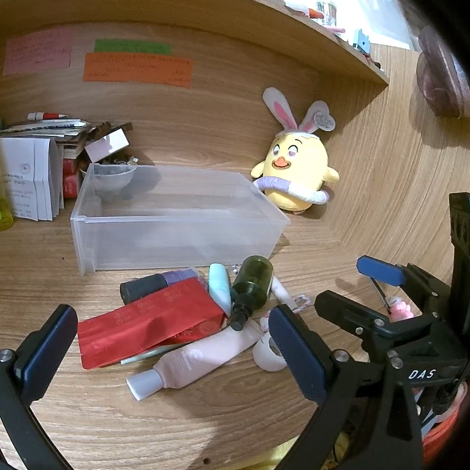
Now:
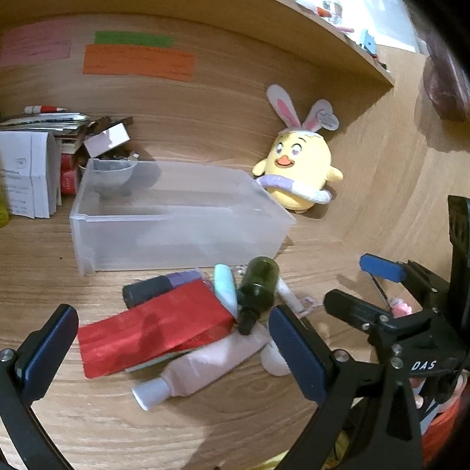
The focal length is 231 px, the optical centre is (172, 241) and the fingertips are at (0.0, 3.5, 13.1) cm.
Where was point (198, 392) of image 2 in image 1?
[190, 385]
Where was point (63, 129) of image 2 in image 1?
[64, 136]
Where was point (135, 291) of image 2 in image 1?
[132, 288]
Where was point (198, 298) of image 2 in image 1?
[192, 295]
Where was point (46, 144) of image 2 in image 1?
[49, 150]
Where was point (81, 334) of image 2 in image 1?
[81, 328]
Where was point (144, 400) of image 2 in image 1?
[138, 391]
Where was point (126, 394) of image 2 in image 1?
[122, 385]
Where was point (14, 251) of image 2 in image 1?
[18, 253]
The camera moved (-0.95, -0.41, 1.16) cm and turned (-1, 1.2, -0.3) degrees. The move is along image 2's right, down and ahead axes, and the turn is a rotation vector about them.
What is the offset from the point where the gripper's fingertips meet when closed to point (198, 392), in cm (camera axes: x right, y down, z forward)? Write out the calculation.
Match in image 1: (190, 385)
Lens distortion: significant, but it mostly cancels in the depth
Without the rotation = (190, 385) rotated by (1, -1.2, 0.3) degrees = (184, 379)
Parallax in x = 184 − 198 = -14 px
Pixels from centre = 184 − 172 = 12 px
Depth = (focal length × move right − pixels from centre × move ahead) / parallax = (231 × (-0.95) − 12 × 1.16) / (-14) = (-219.45 − 13.92) / (-14) = -233.37 / (-14) = 16.7 cm
Right of the camera ≈ 2.2 cm
Down from the camera ≈ 13.1 cm
From the fingertips = (right, down, depth) − fingertips = (2.2, 13.1, 16.7) − (0.0, 3.5, 13.1) = (2.2, 9.6, 3.6) cm
Between the fingers? no
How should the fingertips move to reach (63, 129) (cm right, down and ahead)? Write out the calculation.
Match in image 1: (64, 136)
Lens distortion: too large to triangulate
Depth by eye ≈ 25.8 cm
Right of the camera ≈ -14.6 cm
Down from the camera ≈ -14.9 cm
From the fingertips = (right, down, depth) − fingertips = (-14.6, -14.9, 25.8) − (0.0, 3.5, 13.1) = (-14.6, -18.4, 12.7) cm
Between the fingers? no
